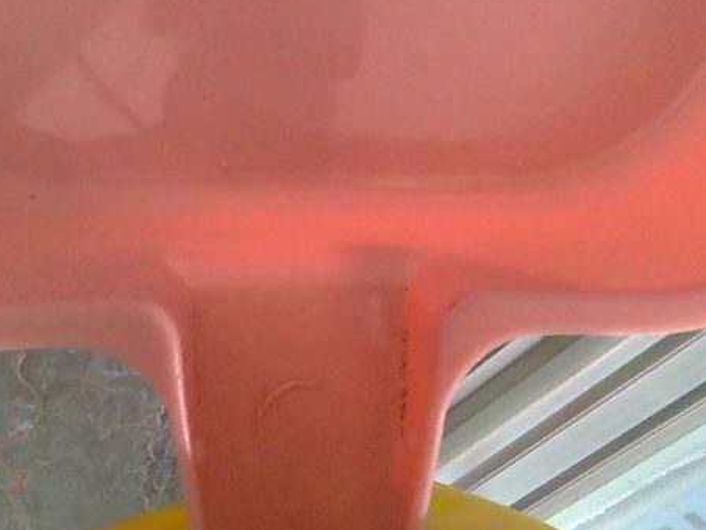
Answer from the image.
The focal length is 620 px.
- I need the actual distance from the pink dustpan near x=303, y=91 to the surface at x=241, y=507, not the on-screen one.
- ~52 mm
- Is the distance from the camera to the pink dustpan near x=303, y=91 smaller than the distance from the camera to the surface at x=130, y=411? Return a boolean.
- true
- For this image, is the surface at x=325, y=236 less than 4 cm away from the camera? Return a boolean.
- false
